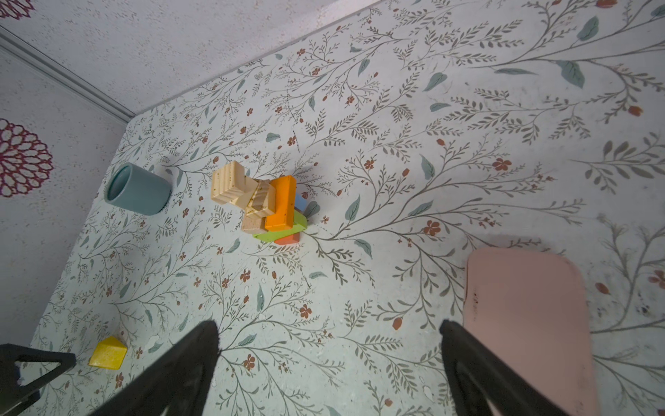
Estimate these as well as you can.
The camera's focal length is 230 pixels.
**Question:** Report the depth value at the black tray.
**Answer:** I can't tell, because I don't see any black tray.

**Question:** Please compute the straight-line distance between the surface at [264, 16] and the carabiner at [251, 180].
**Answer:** I can't see the carabiner here.

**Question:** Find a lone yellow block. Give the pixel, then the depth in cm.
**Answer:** [107, 353], 35.4 cm

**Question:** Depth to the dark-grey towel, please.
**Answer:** I don't see the dark-grey towel anywhere in the frame.

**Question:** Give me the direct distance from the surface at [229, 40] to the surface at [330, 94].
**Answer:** 33.3 cm

